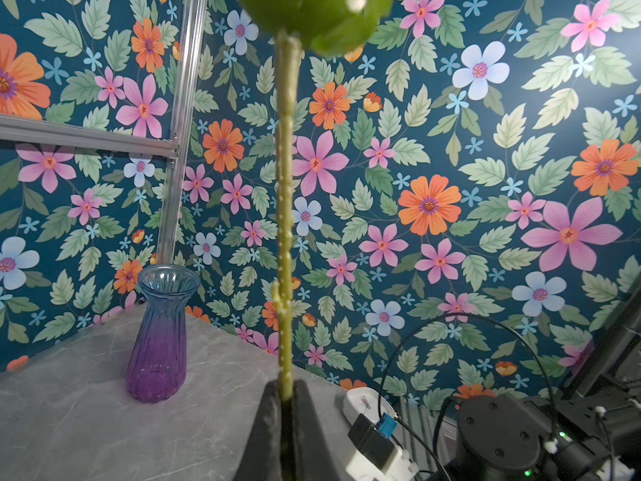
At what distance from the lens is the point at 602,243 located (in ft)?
1.85

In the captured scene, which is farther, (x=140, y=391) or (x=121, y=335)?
(x=121, y=335)

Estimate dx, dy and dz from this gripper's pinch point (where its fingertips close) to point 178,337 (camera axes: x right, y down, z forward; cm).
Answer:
(-25.4, 11.8, 37.5)

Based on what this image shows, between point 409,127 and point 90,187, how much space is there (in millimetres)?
665

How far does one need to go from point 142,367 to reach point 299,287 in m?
0.39

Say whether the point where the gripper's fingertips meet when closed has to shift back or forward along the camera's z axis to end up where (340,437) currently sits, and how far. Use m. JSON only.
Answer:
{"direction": "back", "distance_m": 0.026}

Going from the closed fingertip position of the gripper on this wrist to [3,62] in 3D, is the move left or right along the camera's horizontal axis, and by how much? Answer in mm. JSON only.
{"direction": "left", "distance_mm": 426}

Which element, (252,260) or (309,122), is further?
(252,260)

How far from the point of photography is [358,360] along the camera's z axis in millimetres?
724

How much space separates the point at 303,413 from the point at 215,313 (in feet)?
2.67

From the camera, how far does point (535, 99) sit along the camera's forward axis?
0.53 meters

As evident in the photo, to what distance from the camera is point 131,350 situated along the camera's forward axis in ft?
1.82

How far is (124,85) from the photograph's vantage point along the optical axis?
1.625 ft

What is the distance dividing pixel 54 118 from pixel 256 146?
382 mm

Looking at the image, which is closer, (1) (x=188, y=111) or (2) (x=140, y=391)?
(2) (x=140, y=391)

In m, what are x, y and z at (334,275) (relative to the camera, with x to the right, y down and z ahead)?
(0.030, 0.085, 0.690)

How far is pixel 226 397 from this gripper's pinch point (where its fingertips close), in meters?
0.55

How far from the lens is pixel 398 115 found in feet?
1.91

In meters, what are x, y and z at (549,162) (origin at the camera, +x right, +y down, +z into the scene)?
(0.420, -0.135, 0.550)

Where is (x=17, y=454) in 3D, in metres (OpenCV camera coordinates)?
(-0.430, 0.284, 0.327)

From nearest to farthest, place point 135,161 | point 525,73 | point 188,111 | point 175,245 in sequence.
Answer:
point 525,73 → point 135,161 → point 188,111 → point 175,245

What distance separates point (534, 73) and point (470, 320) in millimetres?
465

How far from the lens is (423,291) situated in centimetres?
65.2

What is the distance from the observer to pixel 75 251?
1.642 ft

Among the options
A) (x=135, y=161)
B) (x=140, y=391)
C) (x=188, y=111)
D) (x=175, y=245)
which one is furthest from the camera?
(x=175, y=245)

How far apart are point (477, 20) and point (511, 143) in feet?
0.71

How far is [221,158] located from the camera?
687 millimetres
